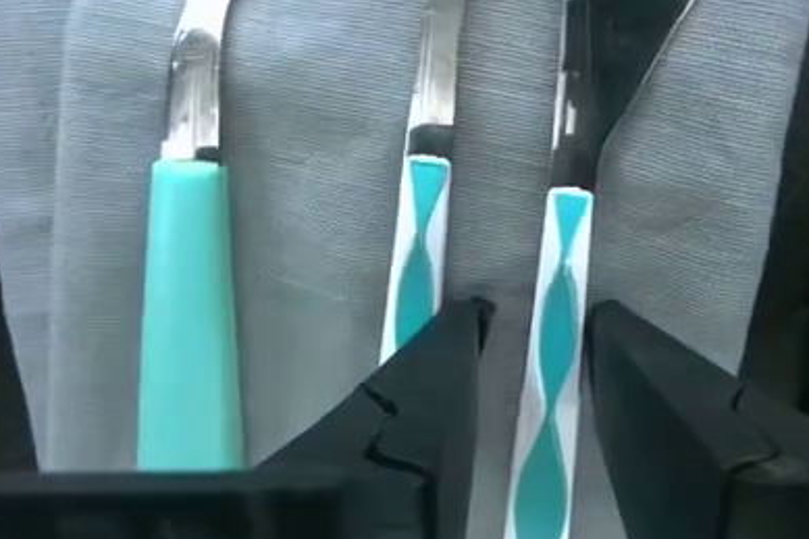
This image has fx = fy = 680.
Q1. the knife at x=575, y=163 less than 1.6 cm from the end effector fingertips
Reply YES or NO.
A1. NO

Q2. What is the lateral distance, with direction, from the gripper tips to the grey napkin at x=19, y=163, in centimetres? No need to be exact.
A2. Left: 9 cm

